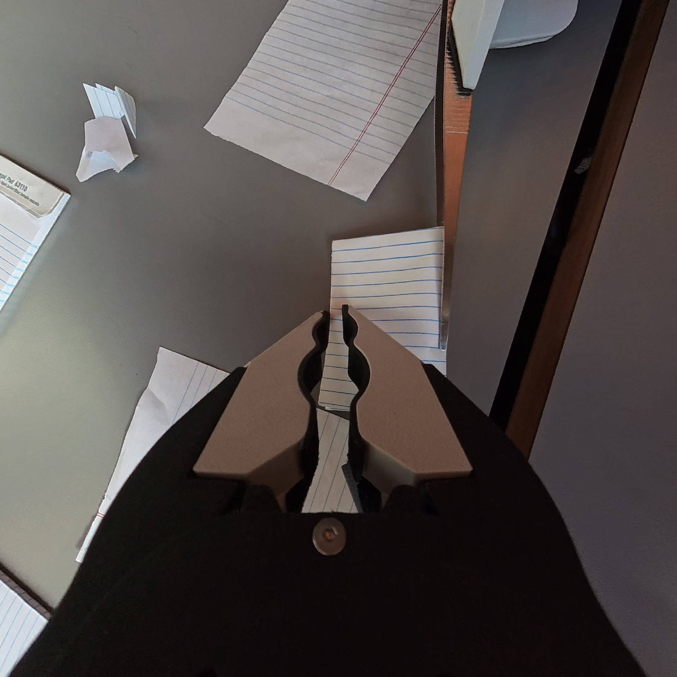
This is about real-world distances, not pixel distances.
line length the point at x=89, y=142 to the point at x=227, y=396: 0.237 meters
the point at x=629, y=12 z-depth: 0.150 meters
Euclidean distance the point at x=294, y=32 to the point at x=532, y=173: 0.181 meters
